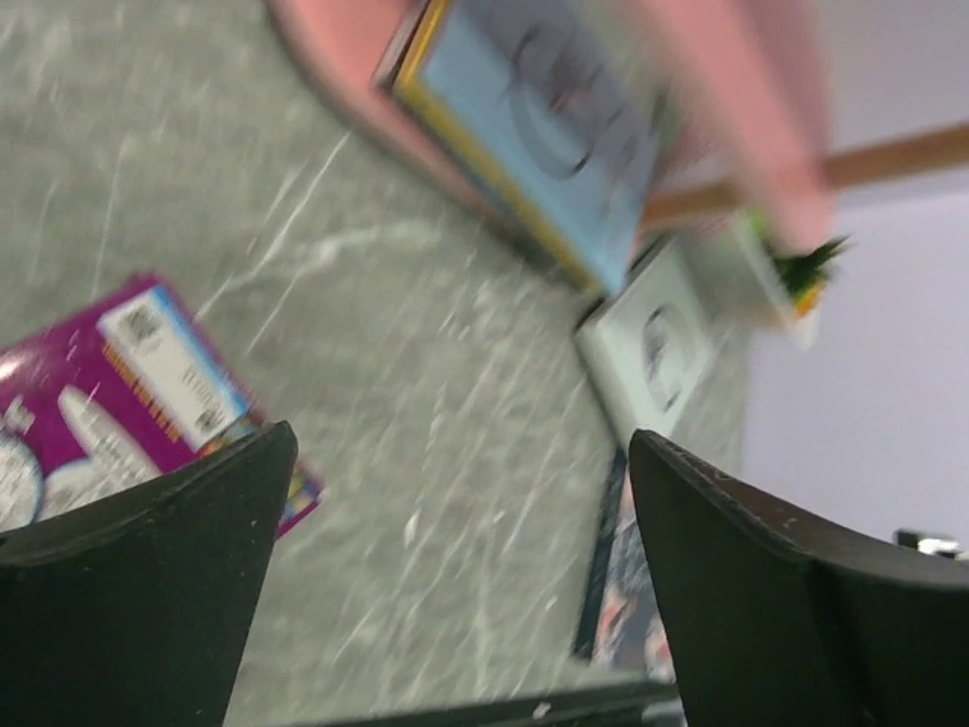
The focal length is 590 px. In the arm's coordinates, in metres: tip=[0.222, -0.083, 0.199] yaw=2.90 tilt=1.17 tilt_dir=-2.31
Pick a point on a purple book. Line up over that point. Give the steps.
Purple book: pixel (118, 394)
Spot straight below the gripper: (186, 419)
Offset right in the picture ≈ -0.027 m
Offset up in the picture ≈ 0.011 m
Picture right, in the arm's axes = (cos(yaw), sin(yaw)) = (cos(2.90), sin(2.90)) = (-0.971, 0.239)
Picture up, in the arm's axes = (-sin(yaw), cos(yaw)) = (-0.239, -0.971)
Move = offset right × picture right + offset up × picture up = -0.027 × (-0.971, 0.239) + 0.011 × (-0.239, -0.971) = (0.024, -0.017) m
Target = tip + move = (0.222, -0.083) + (0.024, -0.017) = (0.246, -0.100) m
Distance to move = √(0.024² + (-0.017)²) = 0.029 m
Lined up before the move (within 0.02 m)? 0.029 ≥ 0.02, so no
